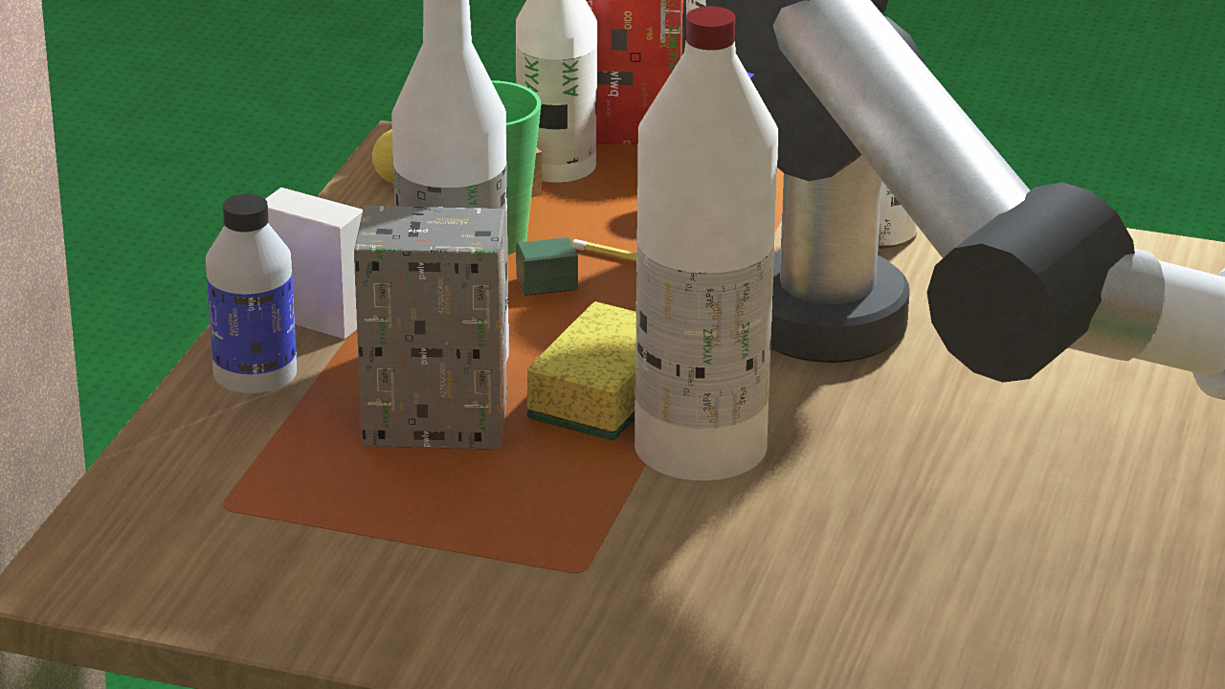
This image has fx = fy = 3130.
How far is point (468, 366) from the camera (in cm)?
204.4
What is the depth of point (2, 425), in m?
2.607
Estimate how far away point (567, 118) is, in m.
2.381
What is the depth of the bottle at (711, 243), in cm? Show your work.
Physical size ≈ 8.7 cm
Edge pixels: (636, 241), (773, 245)
Size in pixels = √((773 - 636)² + (245 - 241)²) = 137 px
Distance from the camera = focal length × physical size / size in pixels = 3130 × 8.7 / 137 = 198.8 cm
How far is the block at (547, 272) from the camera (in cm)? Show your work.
Physical size ≈ 3.7 cm
Edge pixels: (544, 240), (549, 292)
Size in pixels = √((549 - 544)² + (292 - 240)²) = 52 px
Distance from the camera = focal length × physical size / size in pixels = 3130 × 3.7 / 52 = 222.7 cm
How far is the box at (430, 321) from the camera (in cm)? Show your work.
Physical size ≈ 16.0 cm
Edge pixels: (429, 207), (432, 447)
Size in pixels = √((432 - 429)² + (447 - 207)²) = 240 px
Distance from the camera = focal length × physical size / size in pixels = 3130 × 16.0 / 240 = 208.7 cm
